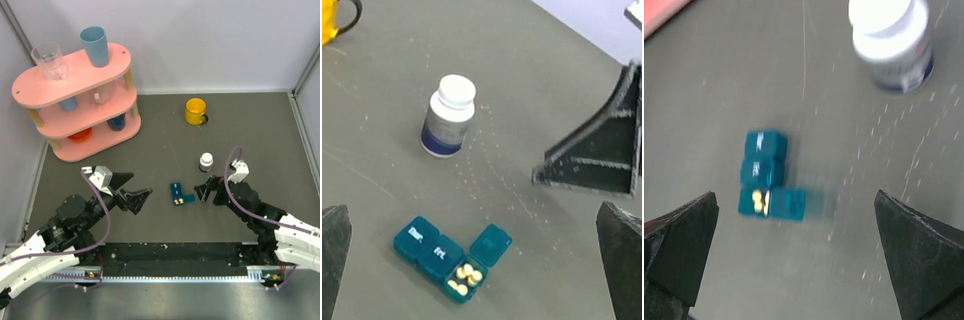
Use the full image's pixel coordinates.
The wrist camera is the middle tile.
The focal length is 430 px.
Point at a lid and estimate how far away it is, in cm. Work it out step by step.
Position in the image: (491, 243)
Edges: (476, 262), (503, 229)
Apparent size = sqrt((503 - 476)^2 + (262 - 229)^2) = 43 px
True size: about 4.3 cm
Depth = focal length * true size / apparent size = 430 * 4.3 / 43 = 43.0 cm
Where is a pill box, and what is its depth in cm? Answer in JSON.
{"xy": [442, 255], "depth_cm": 39.2}
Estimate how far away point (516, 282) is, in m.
0.422
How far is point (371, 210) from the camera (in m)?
0.432
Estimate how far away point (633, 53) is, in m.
0.813
